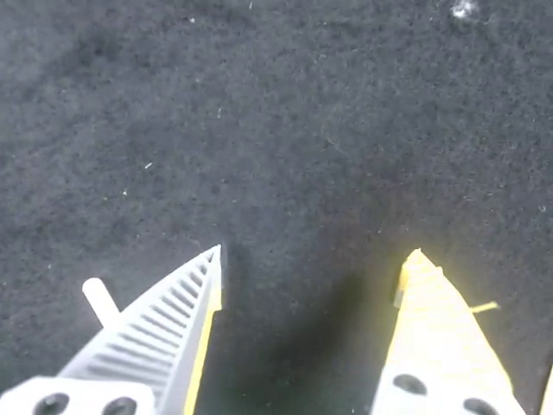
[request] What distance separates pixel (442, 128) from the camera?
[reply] 6.0 inches
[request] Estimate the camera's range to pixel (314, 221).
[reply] 5.8 inches
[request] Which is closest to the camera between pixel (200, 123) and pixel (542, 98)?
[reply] pixel (200, 123)
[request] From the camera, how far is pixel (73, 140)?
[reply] 4.9 inches
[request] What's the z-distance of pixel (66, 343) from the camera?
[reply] 5.2 inches
